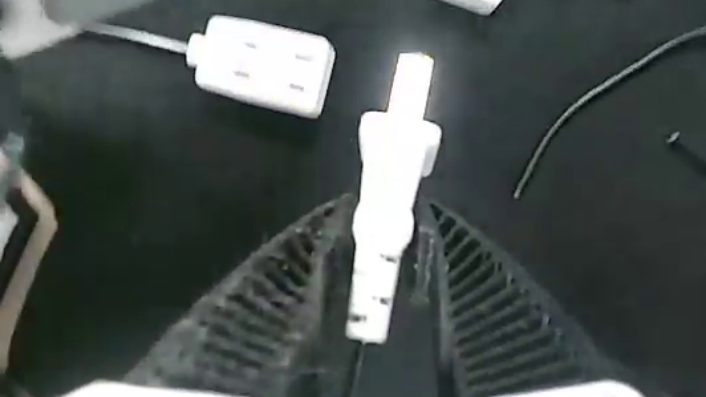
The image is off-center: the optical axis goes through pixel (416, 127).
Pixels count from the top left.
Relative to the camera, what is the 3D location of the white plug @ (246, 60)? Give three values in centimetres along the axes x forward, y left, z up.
(23.5, 6.7, 2.6)
